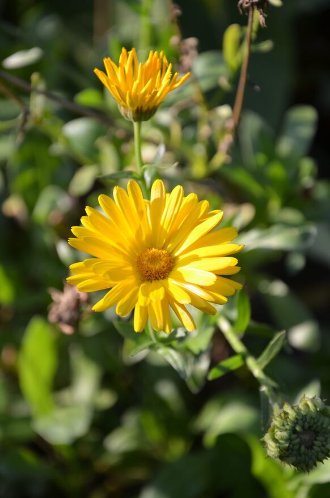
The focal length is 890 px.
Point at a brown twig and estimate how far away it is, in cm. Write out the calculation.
Location: (240, 90)
Edge pixels: (225, 158), (253, 4)
Apparent size = √((253 - 225)² + (158 - 4)²) = 157 px
Actual size ≈ 6.2 cm
Depth = focal length × actual size / apparent size = 890 × 6.2 / 157 = 35.1 cm
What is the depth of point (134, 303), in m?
0.265
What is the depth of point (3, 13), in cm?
52.7
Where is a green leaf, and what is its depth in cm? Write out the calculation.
Location: (37, 364)
Edge pixels: (37, 413), (38, 316)
Apparent size = √((38 - 37)² + (413 - 316)²) = 97 px
Actual size ≈ 4.3 cm
Depth = focal length × actual size / apparent size = 890 × 4.3 / 97 = 39.5 cm
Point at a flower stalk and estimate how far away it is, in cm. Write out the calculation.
Location: (247, 358)
Edge pixels: (220, 316), (274, 402)
Apparent size = √((274 - 220)² + (402 - 316)²) = 102 px
Actual size ≈ 3.5 cm
Depth = focal length × actual size / apparent size = 890 × 3.5 / 102 = 30.5 cm
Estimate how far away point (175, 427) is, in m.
0.408
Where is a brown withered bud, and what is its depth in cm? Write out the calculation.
Location: (67, 307)
Edge pixels: (63, 332), (71, 285)
Apparent size = √((71 - 63)² + (332 - 285)²) = 48 px
Actual size ≈ 1.7 cm
Depth = focal length × actual size / apparent size = 890 × 1.7 / 48 = 31.5 cm
